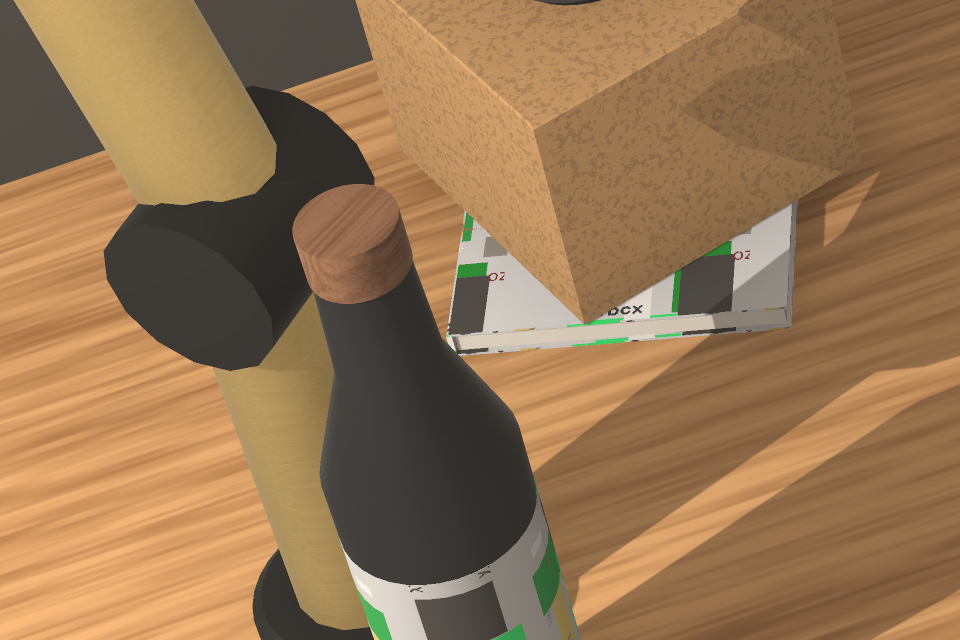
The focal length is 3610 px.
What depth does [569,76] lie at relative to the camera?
1215 millimetres

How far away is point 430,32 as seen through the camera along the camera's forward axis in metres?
1.25

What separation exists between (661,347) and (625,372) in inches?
0.64

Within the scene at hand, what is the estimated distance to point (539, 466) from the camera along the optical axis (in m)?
1.23

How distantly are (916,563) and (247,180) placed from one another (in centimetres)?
27.4

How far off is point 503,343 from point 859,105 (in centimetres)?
16.7

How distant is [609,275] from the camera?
4.115 feet

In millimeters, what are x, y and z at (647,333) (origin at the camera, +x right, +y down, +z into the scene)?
(59, 5, 1266)

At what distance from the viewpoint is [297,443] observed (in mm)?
1090

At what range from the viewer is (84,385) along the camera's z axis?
1.31 metres

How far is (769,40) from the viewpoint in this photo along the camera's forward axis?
4.054ft

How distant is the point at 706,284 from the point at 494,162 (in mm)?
86

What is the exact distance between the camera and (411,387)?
101.0cm

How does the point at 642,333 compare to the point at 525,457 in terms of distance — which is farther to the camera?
the point at 642,333

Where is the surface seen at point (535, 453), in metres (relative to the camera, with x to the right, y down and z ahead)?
(0.019, 0.046, 1.237)

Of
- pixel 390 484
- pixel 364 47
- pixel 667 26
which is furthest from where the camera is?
pixel 364 47

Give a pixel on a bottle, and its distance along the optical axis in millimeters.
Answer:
(420, 448), 1018 millimeters

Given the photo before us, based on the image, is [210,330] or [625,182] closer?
[210,330]
